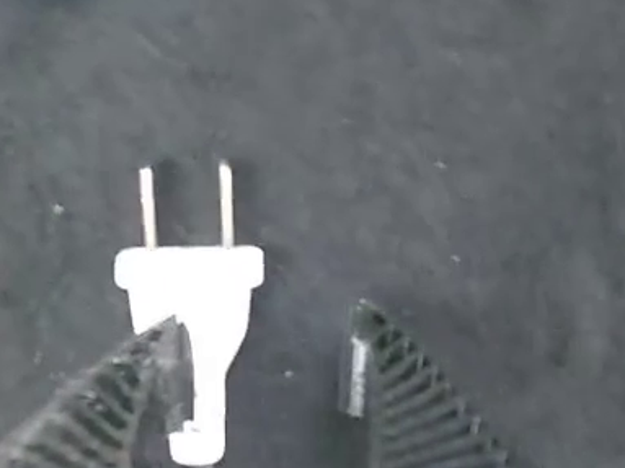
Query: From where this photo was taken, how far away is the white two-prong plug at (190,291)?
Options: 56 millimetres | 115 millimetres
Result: 115 millimetres
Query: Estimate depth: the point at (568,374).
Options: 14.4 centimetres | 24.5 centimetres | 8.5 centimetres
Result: 14.4 centimetres
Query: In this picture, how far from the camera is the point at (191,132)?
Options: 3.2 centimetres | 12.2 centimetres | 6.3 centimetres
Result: 12.2 centimetres
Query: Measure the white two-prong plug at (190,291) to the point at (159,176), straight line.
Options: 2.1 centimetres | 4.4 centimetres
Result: 2.1 centimetres
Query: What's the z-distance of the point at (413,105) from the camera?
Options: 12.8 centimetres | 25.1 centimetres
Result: 12.8 centimetres
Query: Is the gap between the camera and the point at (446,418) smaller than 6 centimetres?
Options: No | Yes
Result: No
